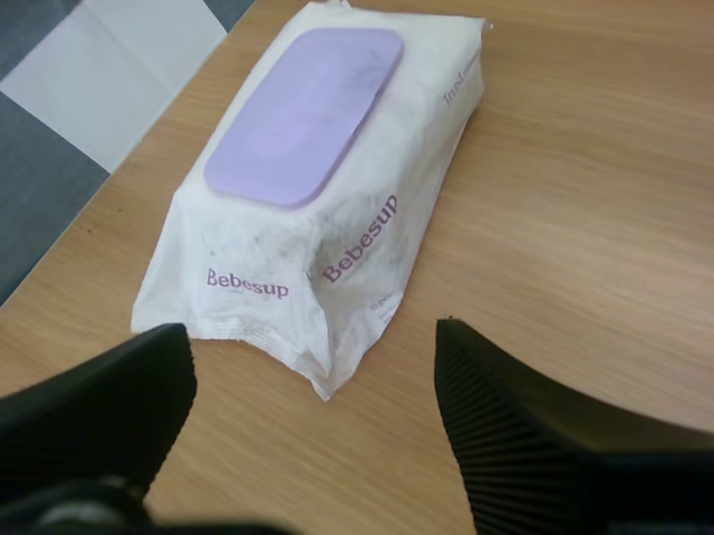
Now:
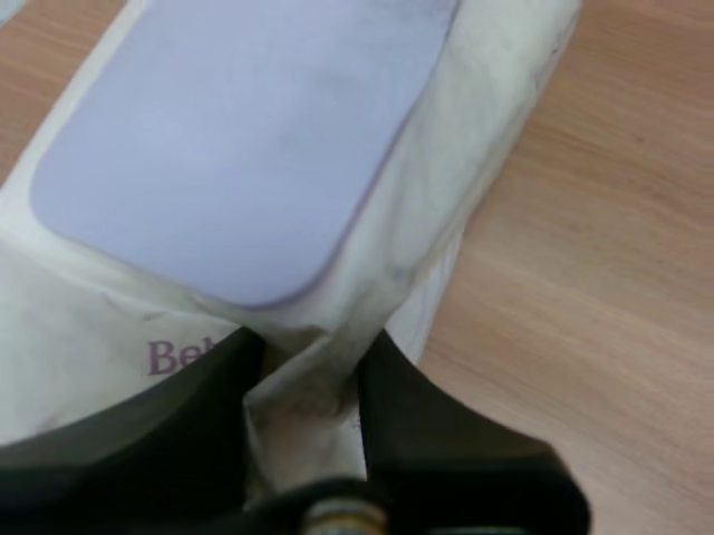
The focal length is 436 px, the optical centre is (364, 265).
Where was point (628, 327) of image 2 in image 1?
[549, 230]
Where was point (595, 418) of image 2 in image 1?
[524, 282]
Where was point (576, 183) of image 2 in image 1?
[520, 149]
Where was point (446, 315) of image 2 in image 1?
[434, 232]
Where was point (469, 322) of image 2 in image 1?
[447, 235]
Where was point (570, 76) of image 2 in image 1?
[520, 82]
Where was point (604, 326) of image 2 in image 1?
[533, 231]
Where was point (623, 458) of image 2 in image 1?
[540, 302]
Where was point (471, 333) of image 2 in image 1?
[449, 241]
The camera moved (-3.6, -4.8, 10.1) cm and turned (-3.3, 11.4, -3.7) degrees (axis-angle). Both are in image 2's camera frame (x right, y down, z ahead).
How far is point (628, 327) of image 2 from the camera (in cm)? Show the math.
In image 1: (549, 230)
Lens distortion: small
Corrected for the turn = (549, 230) rotated by (3.3, -11.4, 3.7) degrees = (457, 216)
Parallax in x = 457 - 628 = -171 px
Pixels from centre = 457 - 364 = 93 px
Depth = (focal length · move right - pixels from centre · move ahead) / parallax = (436 · (-3.6) - 93 · 10.1) / (-171) = (-1569.6 - 939.3) / (-171) = -2508.9 / (-171) = 14.7 cm
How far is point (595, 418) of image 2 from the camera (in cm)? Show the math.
In image 1: (524, 282)
Lens distortion: small
Corrected for the turn = (524, 282) rotated by (3.3, -11.4, 3.7) degrees = (430, 264)
Parallax in x = 430 - 595 = -165 px
Pixels from centre = 430 - 364 = 66 px
Depth = (focal length · move right - pixels from centre · move ahead) / parallax = (436 · (-3.6) - 66 · 10.1) / (-165) = (-1569.6 - 666.6) / (-165) = -2236.2 / (-165) = 13.6 cm
